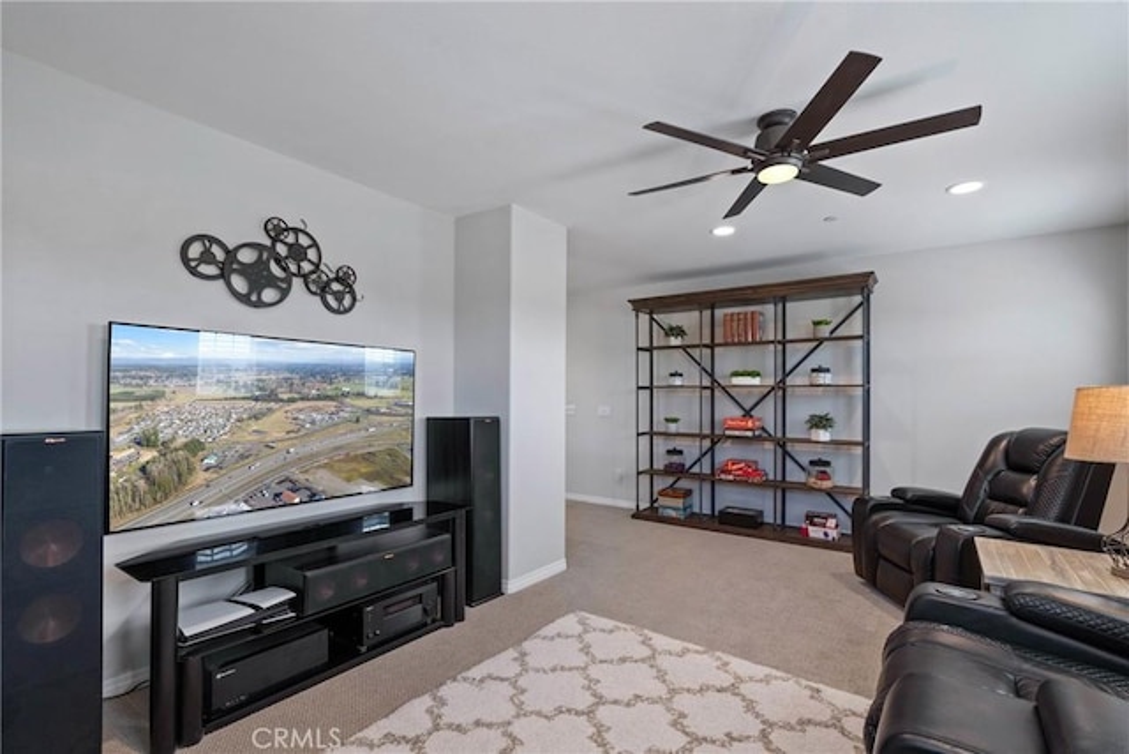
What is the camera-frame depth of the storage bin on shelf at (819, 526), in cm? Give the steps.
Edge pixels: (802, 527), (840, 527)
Physical span parallel to the image plane ~ 33.0 cm
Apparent span = 840 - 802 = 38 px
Focal length ~ 540 px
Depth = focal length * physical span / apparent span = 540 * 33.0 / 38 = 468.9 cm
